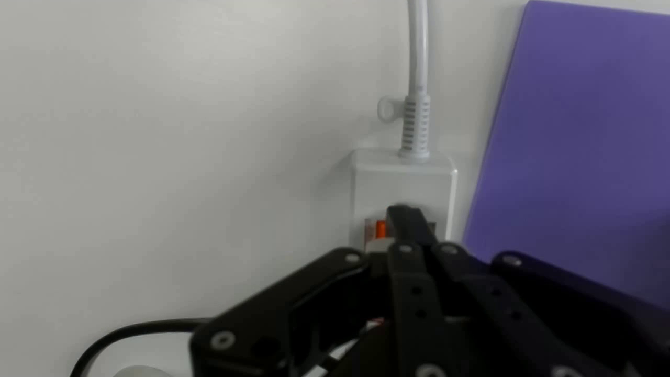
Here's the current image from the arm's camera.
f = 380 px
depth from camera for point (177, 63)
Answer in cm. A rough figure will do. 21 cm or so.
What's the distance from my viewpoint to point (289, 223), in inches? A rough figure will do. Its depth is about 9 in.
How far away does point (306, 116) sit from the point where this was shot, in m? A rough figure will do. Around 0.21 m.
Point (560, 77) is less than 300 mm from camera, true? Yes.
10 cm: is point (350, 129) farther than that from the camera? Yes.
